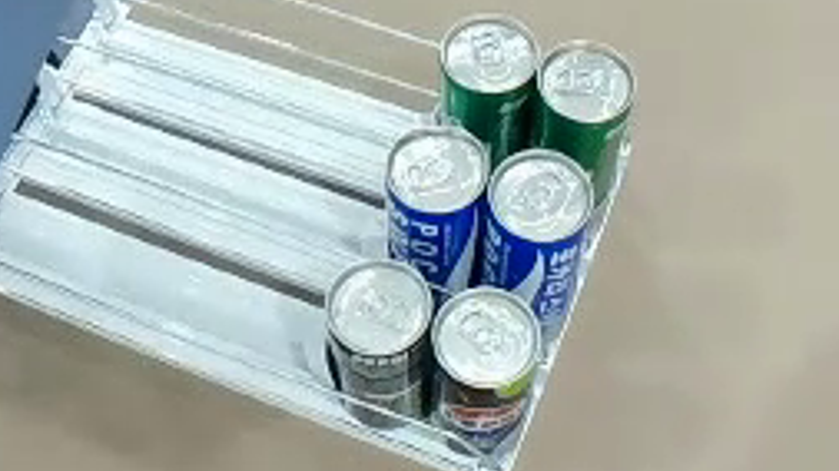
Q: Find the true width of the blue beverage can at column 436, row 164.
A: 4.4 cm or so.
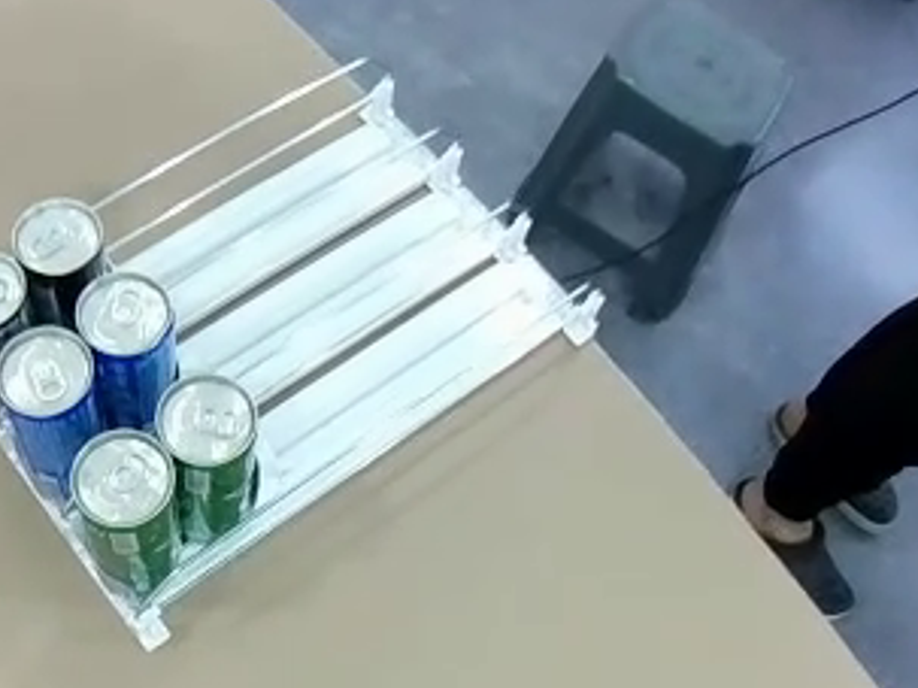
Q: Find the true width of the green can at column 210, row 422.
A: 4.2 cm or so.
